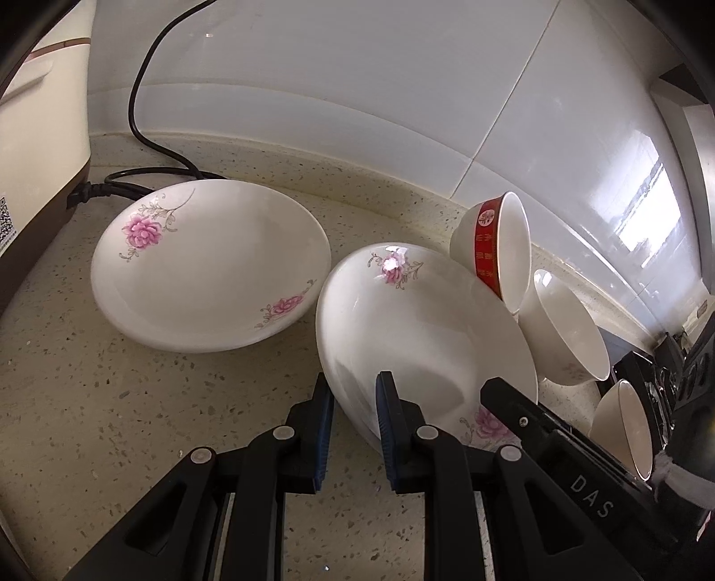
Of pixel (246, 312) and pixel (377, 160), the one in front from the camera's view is pixel (246, 312).
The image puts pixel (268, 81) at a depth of 17.2 centimetres.
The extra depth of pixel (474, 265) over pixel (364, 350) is 4.0 centimetres.
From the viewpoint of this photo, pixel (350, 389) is 11.1 centimetres away.
